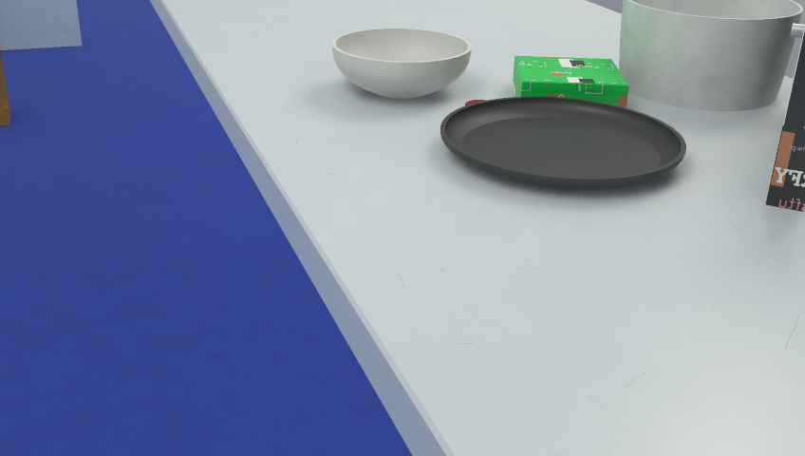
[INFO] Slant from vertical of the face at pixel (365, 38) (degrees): 8
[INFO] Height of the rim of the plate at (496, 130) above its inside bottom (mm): 12
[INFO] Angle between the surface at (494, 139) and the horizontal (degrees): 0
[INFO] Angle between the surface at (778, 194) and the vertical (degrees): 0
